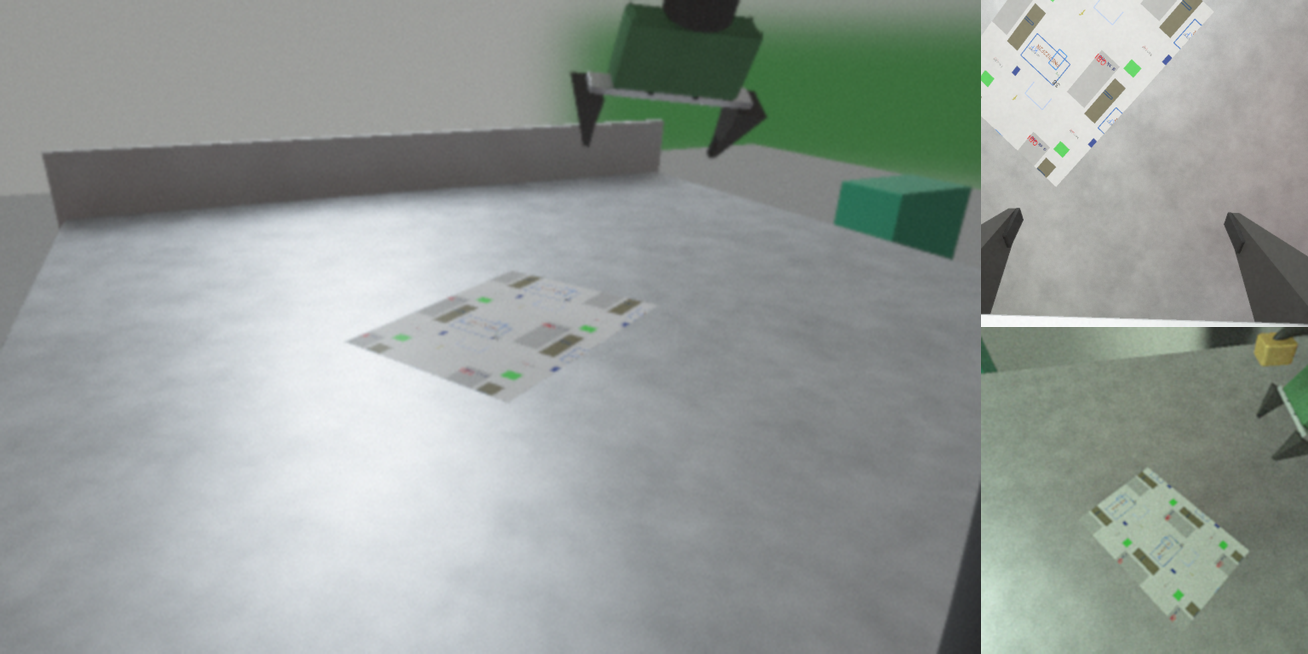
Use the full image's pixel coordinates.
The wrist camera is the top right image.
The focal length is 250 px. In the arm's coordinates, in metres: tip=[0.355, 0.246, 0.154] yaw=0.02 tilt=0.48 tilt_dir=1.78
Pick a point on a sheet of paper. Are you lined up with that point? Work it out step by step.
Sheet of paper: pixel (1069, 70)
Spot straight below the gripper: (1138, 164)
Gap right in the picture ≈ -0.093 m
Gap up in the picture ≈ 0.120 m
Picture right, in the arm's axes = (cos(yaw), sin(yaw)) = (cos(0.02), sin(0.02)) = (1.000, 0.020)
Picture up, in the arm's axes = (-sin(yaw), cos(yaw)) = (-0.020, 1.000)
Move = gap right · picture right + gap up · picture up = -0.093 · (1.000, 0.020) + 0.120 · (-0.020, 1.000) = (-0.095, 0.118) m
Target = tip + move = (0.355, 0.246) + (-0.095, 0.118) = (0.260, 0.364) m
Length of the move = √((-0.095)² + 0.118²) = 0.151 m
Lined up (within 0.02 m)? 0.151 ≥ 0.02, so no
